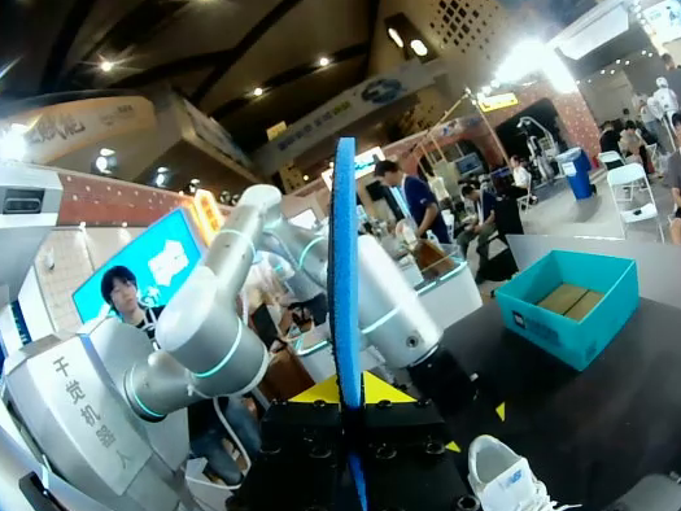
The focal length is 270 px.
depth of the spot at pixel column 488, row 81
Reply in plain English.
About 4.54 m from the camera.
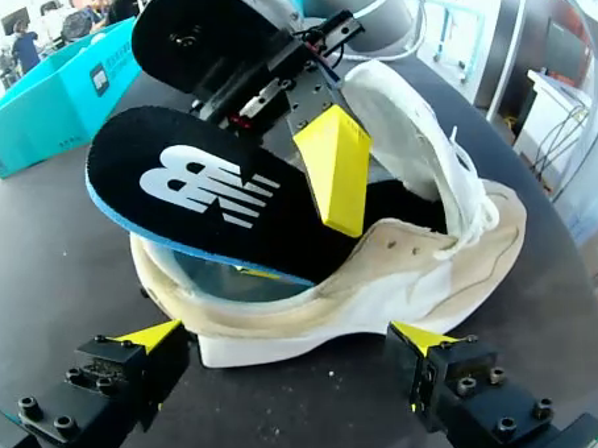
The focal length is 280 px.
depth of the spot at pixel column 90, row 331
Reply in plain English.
About 0.18 m from the camera.
